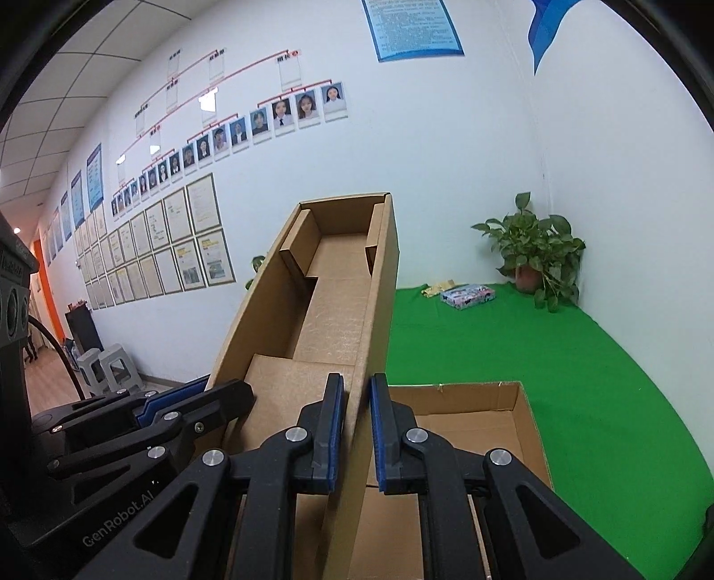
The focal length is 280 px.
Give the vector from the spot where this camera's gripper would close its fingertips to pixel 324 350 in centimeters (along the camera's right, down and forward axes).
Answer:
(-2.0, -1.4, 2.8)

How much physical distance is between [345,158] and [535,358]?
1047 mm

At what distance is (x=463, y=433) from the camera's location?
43.4 centimetres

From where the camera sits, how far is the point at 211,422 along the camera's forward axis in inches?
4.30

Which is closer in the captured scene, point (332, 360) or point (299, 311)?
point (332, 360)

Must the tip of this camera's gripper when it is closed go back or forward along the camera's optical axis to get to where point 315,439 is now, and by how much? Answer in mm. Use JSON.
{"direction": "back", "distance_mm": 51}

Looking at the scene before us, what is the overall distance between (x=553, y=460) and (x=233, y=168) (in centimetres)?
163.0

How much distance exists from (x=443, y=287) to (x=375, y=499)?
92.1cm

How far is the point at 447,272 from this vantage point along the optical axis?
116.6cm

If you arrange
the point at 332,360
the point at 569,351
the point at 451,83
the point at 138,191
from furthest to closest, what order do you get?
the point at 138,191 > the point at 451,83 > the point at 569,351 > the point at 332,360

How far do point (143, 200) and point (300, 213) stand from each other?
200.0cm

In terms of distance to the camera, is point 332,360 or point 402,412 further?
point 332,360

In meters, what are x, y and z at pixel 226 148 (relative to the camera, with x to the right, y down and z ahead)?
(-0.689, -0.852, 1.144)

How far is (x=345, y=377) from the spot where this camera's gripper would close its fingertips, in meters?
0.009

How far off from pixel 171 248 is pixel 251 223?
69.7cm

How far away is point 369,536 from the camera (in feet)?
0.953

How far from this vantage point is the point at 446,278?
1.177 metres

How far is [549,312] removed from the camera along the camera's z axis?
0.789 meters

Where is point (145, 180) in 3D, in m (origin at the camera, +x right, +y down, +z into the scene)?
(-1.453, -0.892, 1.312)

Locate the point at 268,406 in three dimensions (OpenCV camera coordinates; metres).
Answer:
(-0.047, 0.051, 0.135)

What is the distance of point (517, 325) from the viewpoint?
75.7 centimetres

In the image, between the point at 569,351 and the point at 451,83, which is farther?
the point at 451,83

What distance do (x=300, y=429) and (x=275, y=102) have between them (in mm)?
1444

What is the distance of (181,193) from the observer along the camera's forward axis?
129.8cm

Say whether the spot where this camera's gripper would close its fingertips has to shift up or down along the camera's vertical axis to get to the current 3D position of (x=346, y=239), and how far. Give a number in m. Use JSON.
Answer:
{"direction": "up", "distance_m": 0.092}

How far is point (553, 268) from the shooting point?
29.43 inches

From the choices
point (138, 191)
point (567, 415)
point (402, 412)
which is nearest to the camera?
point (402, 412)
